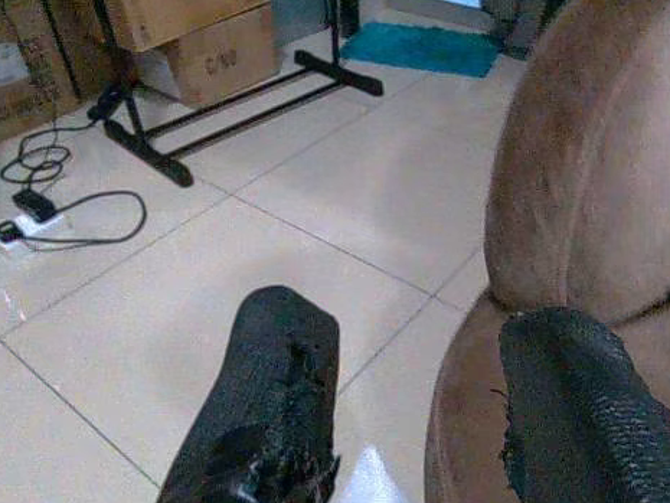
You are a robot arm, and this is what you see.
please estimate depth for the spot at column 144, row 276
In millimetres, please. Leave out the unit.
1165
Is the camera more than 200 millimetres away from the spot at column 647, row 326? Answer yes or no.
yes
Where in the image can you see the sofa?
column 663, row 147
